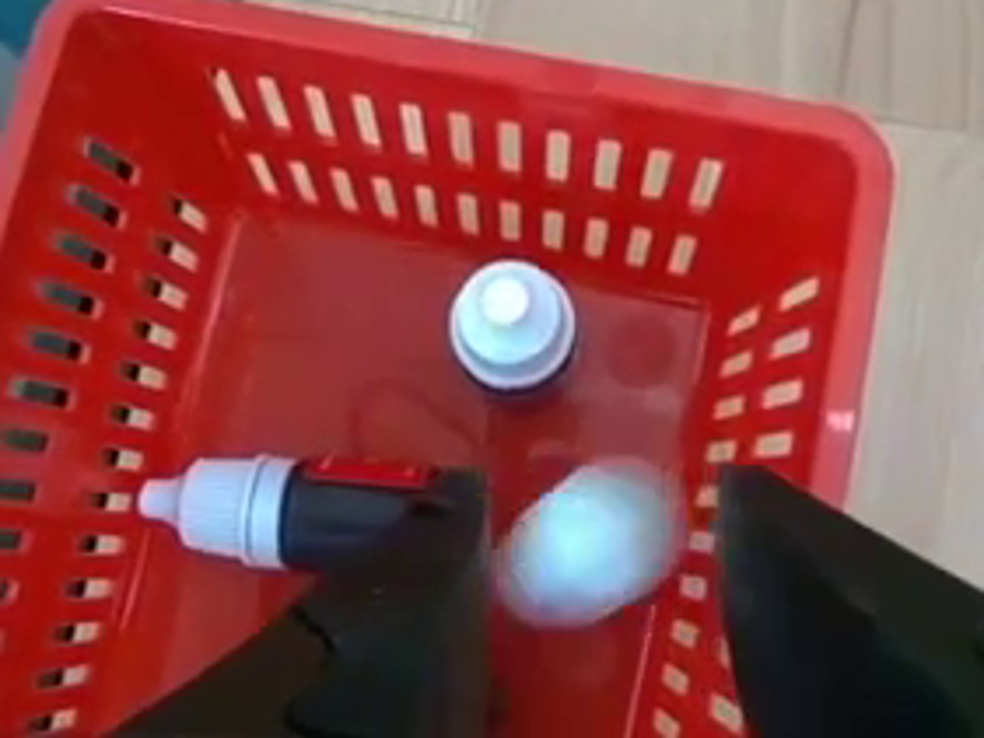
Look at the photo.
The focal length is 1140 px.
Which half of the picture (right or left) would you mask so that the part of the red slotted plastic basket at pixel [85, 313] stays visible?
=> right
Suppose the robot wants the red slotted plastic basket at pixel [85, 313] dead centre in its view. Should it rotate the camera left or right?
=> left
